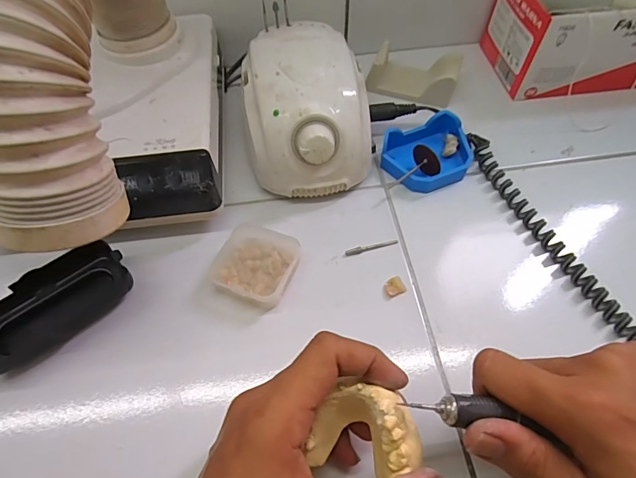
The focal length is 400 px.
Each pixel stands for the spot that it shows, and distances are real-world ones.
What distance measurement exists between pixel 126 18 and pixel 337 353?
11.42 inches

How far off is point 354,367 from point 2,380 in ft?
0.803

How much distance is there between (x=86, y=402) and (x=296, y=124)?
0.242 m

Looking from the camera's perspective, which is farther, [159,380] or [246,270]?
[246,270]

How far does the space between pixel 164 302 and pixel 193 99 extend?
16.3cm

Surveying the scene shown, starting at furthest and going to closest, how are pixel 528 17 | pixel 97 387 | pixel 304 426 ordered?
pixel 528 17
pixel 97 387
pixel 304 426

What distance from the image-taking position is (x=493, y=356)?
0.215 meters

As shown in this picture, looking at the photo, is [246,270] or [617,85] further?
[617,85]

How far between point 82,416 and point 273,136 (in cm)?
23.4

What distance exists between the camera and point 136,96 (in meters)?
0.323

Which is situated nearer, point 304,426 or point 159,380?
point 304,426

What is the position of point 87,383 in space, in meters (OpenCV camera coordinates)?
(-0.156, 0.098, 0.273)

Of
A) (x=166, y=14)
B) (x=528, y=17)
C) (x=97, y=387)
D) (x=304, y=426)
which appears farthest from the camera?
(x=528, y=17)

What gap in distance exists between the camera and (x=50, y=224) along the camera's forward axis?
0.187 meters

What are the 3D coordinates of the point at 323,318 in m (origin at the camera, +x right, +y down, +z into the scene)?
(0.004, 0.058, 0.295)

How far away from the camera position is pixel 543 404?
0.191 metres

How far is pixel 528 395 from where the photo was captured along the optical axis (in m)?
0.196

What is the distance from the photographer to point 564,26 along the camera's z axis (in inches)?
13.97

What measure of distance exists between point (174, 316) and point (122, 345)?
0.129 feet

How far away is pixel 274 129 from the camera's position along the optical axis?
0.311m

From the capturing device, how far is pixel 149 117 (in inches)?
12.30

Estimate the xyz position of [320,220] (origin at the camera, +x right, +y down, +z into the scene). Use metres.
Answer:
(0.002, -0.016, 0.338)

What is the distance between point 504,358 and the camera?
213 mm
